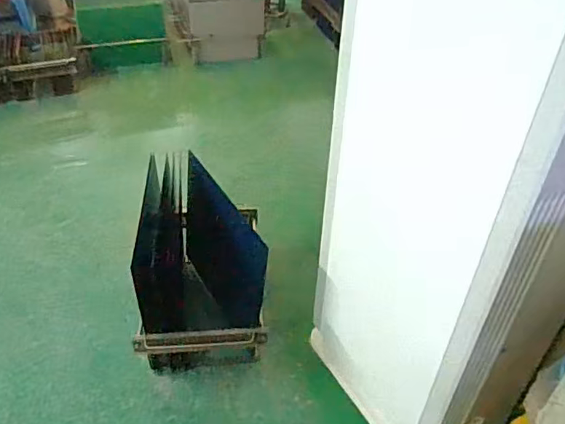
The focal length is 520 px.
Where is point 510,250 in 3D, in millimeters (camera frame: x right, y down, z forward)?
(421, 72, 973)

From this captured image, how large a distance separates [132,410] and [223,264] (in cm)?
54.7

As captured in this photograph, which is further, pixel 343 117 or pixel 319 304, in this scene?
pixel 319 304

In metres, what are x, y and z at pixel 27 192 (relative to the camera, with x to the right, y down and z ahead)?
(-1.206, -0.091, 2.436)

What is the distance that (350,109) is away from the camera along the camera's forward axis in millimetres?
1238

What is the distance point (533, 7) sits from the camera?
2.557ft

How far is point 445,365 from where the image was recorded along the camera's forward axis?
1.258 m

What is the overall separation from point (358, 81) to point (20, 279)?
1.650 meters

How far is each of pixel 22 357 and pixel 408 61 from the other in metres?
1.597

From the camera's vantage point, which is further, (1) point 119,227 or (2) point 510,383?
(1) point 119,227

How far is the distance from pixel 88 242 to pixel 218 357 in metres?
0.857

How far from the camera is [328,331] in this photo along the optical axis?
1.760 metres

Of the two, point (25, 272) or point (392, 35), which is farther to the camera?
point (25, 272)

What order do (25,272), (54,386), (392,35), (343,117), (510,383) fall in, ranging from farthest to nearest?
(25,272) → (54,386) → (510,383) → (343,117) → (392,35)

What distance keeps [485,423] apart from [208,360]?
89.3cm

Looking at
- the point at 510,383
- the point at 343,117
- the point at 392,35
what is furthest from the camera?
the point at 510,383

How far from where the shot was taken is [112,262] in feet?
7.020

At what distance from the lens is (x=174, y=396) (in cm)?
169.2

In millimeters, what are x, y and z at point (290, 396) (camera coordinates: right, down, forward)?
(25, 616, 1741)

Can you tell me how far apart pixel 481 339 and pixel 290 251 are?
1273 millimetres

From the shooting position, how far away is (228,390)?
1694 mm

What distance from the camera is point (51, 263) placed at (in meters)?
2.164

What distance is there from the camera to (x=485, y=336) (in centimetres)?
112.2
